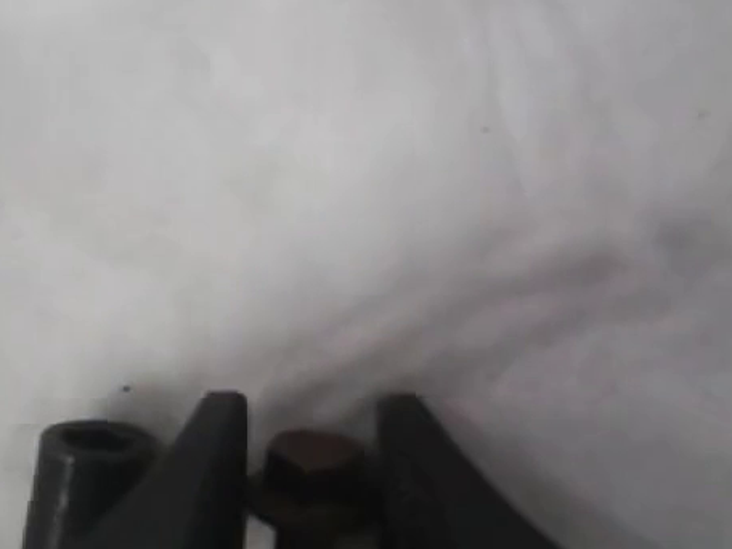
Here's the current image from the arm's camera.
What's the depth to the rust-brown bolt @ (313, 467)? In centimetres, please.
Answer:
approx. 11.4 cm
Please verify whether the lens is less than 6 cm from point (713, 504). (Y/N)
Answer:
N
In this picture, how far from the camera is point (77, 450)? In centimetres, please.
Answer:
approx. 12.0 cm
Let me know the depth of point (512, 90). In centimetres, please.
Answer:
approx. 12.0 cm
need distance the rust-brown bolt @ (313, 467) to point (77, 450)
In centimetres, please.
Answer:
approx. 3.7 cm
So is point (161, 342) further from the camera than 7.1 cm, would you say? (Y/N)
Answer:
Y
Estimate the camera's range to point (162, 151). In centimetres, please.
Answer:
approx. 13.2 cm
